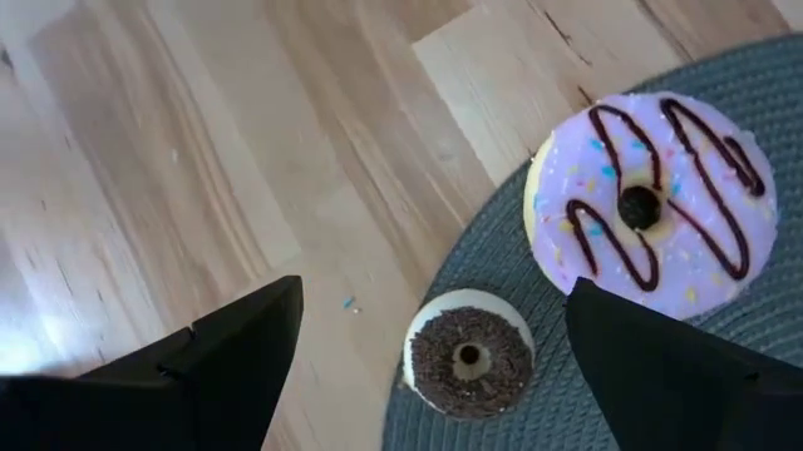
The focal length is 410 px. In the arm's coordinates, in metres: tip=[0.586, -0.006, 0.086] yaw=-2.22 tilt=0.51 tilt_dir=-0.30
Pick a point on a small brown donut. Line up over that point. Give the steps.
Small brown donut: pixel (471, 358)
Where the gripper would land: (455, 294)
Offset right in the image ≈ 0.005 m
Offset up in the image ≈ -0.024 m
Image right, in the arm's axes = (cos(yaw), sin(yaw)) = (cos(-2.22), sin(-2.22)) = (-0.605, -0.797)
Image up, in the arm's axes = (-sin(yaw), cos(yaw)) = (0.797, -0.605)
Move = offset right × image right + offset up × image up = 0.005 × (-0.605, -0.797) + (-0.024) × (0.797, -0.605) = (-0.022, 0.011) m
Target = tip + move = (0.586, -0.006) + (-0.022, 0.011) = (0.564, 0.005) m
Length of the move = √((-0.022)² + 0.011²) = 0.025 m
Lined up to begin with (within 0.02 m)? 0.025 ≥ 0.02, so no
